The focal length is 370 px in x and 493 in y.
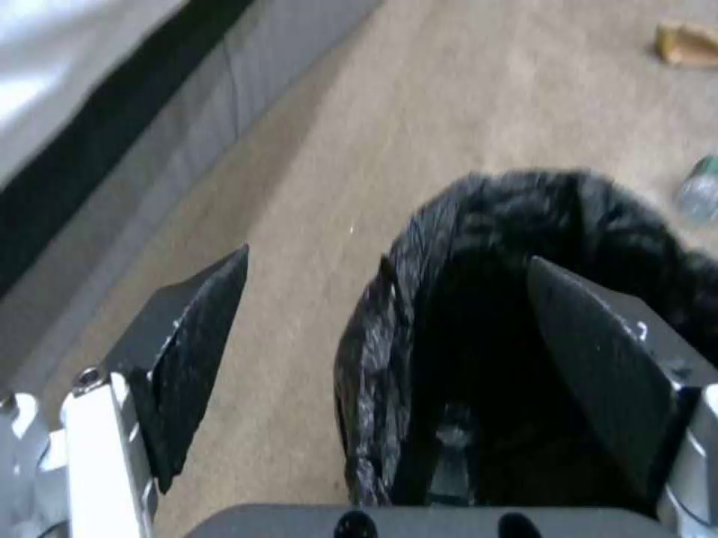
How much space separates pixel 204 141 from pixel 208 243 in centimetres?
11.8

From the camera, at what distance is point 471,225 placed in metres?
0.230

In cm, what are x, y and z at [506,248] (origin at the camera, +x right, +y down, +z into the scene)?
(9.8, -1.0, 24.0)

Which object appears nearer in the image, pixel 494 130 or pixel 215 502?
pixel 215 502

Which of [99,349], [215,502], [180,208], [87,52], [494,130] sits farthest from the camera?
[494,130]

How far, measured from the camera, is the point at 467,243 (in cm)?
23.2

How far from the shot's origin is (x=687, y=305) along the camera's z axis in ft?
0.743

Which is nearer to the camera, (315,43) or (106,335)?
(106,335)

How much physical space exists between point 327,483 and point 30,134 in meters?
0.360

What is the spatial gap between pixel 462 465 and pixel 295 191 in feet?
1.278

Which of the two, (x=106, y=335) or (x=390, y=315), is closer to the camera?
(x=390, y=315)

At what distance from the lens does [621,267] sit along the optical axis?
9.41 inches

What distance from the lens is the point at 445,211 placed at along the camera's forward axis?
0.224 meters

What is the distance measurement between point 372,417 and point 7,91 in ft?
0.854

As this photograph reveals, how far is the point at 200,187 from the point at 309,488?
1.276ft

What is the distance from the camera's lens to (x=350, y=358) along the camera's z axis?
20.3cm

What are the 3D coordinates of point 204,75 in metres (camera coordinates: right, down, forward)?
(-0.213, -0.200, 0.498)

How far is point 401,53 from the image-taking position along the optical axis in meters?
0.777

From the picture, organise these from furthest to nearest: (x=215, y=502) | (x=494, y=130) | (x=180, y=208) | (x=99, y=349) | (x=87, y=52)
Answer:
(x=494, y=130), (x=180, y=208), (x=99, y=349), (x=215, y=502), (x=87, y=52)

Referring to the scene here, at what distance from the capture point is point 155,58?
0.367 m

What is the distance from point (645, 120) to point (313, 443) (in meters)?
0.795

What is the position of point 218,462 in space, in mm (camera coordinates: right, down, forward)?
(-162, 167, 419)

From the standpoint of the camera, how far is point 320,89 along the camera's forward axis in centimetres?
71.1
